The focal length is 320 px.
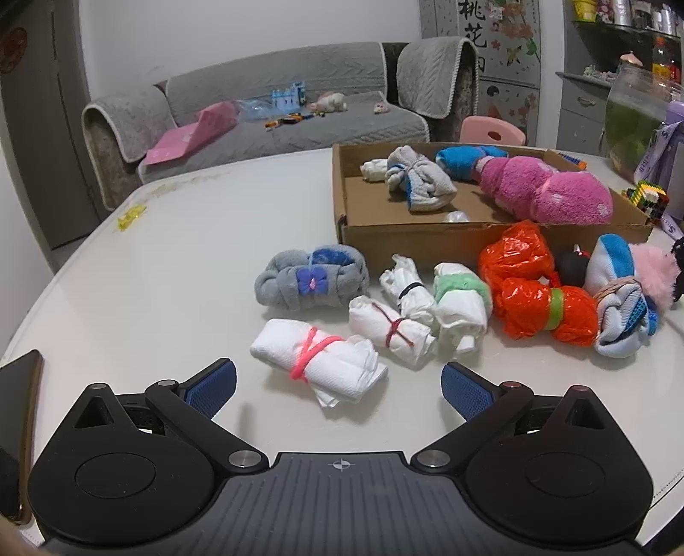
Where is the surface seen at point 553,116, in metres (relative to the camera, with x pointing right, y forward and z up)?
(1.010, 1.129, 0.853)

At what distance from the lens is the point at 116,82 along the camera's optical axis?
1187 millimetres

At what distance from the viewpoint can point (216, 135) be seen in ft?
3.608

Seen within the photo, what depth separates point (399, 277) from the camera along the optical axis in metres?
0.204

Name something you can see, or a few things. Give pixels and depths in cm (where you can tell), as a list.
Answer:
- shallow cardboard box (411, 233): 21.2 cm
- phone (17, 428)
- grey sofa (278, 116): 121.7 cm
- glass jar (637, 116)

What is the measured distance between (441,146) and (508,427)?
1.283 feet

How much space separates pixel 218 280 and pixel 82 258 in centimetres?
25.7

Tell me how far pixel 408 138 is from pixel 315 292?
1.076 m

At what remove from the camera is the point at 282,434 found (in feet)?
0.498

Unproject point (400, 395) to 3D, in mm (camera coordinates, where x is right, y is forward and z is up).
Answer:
(31, 165, -54)

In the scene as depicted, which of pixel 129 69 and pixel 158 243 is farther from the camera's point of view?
pixel 129 69

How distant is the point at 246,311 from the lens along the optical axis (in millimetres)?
226

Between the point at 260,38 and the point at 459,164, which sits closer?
the point at 459,164

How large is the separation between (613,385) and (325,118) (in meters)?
1.286

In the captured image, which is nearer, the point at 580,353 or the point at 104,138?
the point at 580,353

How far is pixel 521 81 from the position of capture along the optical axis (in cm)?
111.9

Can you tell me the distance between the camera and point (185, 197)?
42.5 centimetres

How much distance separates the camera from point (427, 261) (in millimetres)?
225
